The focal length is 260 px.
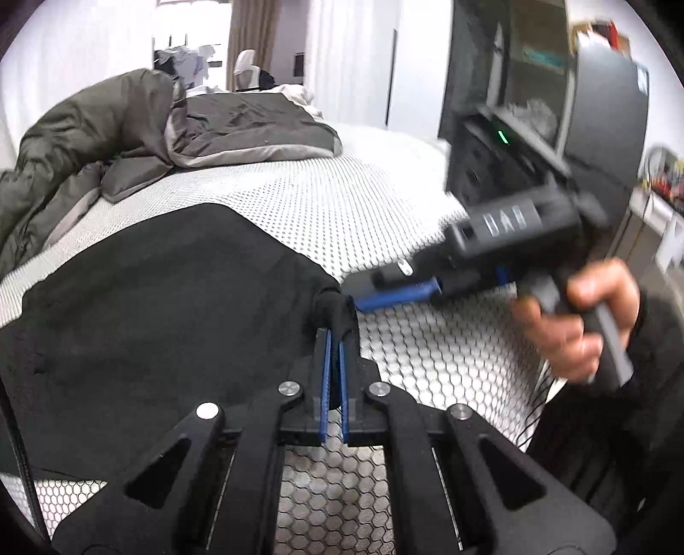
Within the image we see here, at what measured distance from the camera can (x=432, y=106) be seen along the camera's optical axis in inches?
82.11

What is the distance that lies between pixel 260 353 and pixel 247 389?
2.8 cm

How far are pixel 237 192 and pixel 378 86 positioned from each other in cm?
250.0

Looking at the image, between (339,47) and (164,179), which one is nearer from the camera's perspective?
(164,179)

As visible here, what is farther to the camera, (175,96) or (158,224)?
(175,96)

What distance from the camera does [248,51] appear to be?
215.9 cm

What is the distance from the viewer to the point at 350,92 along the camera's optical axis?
2.170m

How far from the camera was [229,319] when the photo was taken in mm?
182

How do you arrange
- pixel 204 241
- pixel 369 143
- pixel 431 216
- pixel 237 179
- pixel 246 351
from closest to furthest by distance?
pixel 246 351
pixel 204 241
pixel 431 216
pixel 237 179
pixel 369 143

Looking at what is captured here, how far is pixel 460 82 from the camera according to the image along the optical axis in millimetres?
1783

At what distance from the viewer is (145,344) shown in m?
0.150

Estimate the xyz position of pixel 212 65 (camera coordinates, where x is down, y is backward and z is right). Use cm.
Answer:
(-353.3, -314.8, -212.6)

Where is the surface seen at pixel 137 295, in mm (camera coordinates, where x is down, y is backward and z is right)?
(23, -186, -178)

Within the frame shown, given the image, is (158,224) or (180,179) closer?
(158,224)

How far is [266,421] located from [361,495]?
100 mm

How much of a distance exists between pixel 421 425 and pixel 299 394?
0.038 metres

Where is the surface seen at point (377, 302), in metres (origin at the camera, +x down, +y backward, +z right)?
(0.020, -0.158, 0.025)

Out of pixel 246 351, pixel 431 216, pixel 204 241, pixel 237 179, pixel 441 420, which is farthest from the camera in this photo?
pixel 237 179

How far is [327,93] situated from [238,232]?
2.456m

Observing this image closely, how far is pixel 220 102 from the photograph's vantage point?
834mm

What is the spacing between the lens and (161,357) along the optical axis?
0.144 m

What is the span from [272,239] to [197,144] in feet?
1.893

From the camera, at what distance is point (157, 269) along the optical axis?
0.695ft
